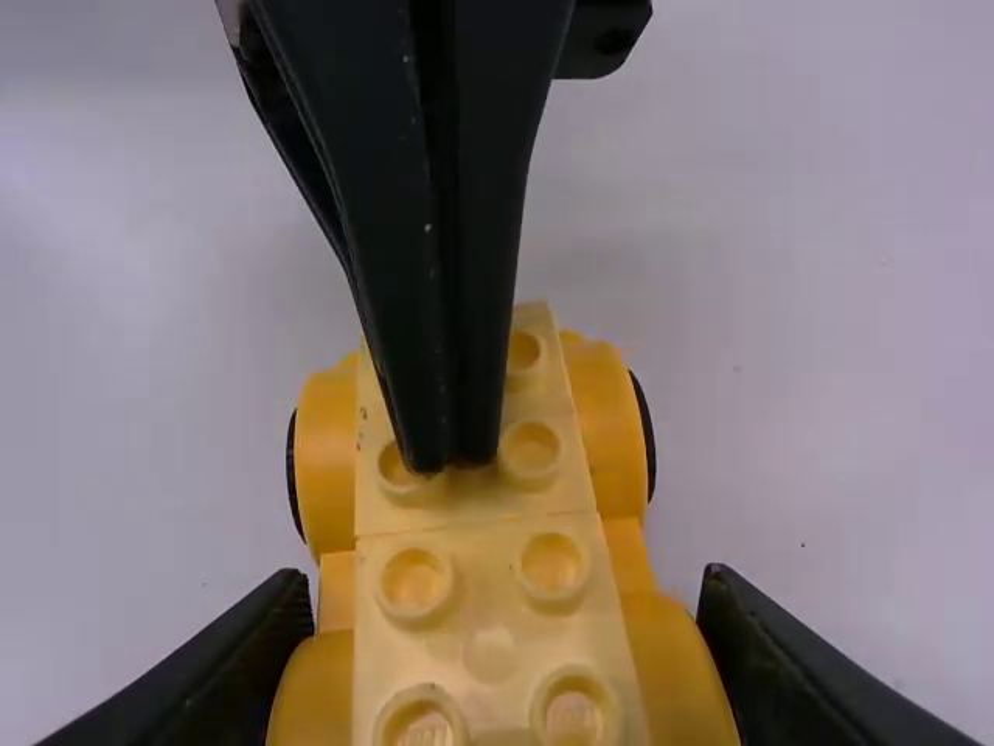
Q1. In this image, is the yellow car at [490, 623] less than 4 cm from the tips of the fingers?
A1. Yes.

